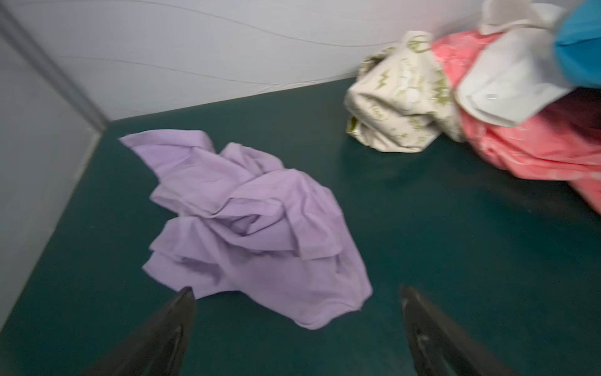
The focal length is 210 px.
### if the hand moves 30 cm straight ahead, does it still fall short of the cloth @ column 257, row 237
no

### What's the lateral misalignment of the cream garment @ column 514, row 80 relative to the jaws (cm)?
right by 30.6 cm

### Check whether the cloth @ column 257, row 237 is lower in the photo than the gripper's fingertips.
no

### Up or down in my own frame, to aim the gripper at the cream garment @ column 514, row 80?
up

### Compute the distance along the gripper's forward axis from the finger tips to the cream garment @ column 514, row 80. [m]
0.256 m

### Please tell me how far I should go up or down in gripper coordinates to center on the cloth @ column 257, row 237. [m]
down by 0.076 m

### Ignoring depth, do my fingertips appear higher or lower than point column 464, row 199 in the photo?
lower

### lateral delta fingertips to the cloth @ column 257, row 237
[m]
left by 0.045 m

